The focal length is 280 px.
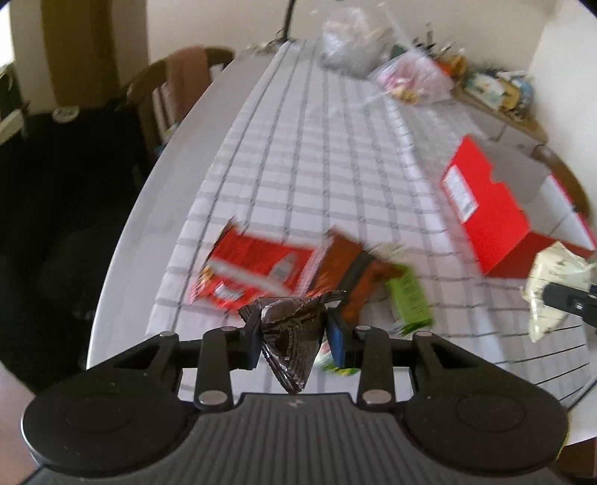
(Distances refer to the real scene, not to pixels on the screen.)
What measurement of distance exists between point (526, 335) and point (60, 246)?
33.03 inches

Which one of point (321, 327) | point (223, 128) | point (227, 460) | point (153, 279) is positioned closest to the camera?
point (227, 460)

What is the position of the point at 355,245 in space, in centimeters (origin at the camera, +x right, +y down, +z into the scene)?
(5.5, -0.3, 25.7)

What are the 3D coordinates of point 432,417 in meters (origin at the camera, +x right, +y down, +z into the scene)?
(0.031, 0.039, 0.050)

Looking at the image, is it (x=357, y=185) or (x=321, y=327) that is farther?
(x=357, y=185)

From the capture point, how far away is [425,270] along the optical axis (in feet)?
1.048

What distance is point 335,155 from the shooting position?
434mm

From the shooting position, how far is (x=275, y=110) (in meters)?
0.507

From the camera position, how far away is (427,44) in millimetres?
672

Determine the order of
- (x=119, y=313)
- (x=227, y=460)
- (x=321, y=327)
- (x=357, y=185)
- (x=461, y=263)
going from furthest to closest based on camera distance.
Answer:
(x=357, y=185) > (x=461, y=263) > (x=119, y=313) > (x=321, y=327) > (x=227, y=460)

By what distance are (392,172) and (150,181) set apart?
37.5 cm

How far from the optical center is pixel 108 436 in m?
0.039

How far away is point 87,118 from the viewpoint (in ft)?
1.585

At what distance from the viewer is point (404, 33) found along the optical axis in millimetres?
528

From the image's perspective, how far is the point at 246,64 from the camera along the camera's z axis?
68.7 cm

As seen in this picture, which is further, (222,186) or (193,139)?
(193,139)

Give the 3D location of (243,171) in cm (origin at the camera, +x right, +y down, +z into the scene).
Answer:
(-7.4, -11.0, 37.9)

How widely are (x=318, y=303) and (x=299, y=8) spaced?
118.0 cm

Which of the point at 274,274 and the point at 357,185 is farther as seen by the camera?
the point at 357,185

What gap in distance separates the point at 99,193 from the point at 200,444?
0.715 meters

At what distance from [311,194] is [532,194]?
511 millimetres

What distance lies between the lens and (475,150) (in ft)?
1.126

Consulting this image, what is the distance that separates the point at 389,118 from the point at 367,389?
0.632m
